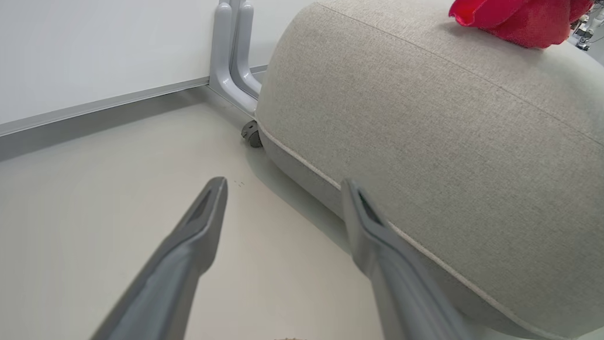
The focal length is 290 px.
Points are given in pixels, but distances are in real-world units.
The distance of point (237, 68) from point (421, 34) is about 18.2 inches.
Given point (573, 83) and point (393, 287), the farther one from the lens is point (573, 83).
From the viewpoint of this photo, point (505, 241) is 13.4 inches away.
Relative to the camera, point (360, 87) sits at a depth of 15.2 inches.
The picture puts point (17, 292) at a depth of 11.6 inches.
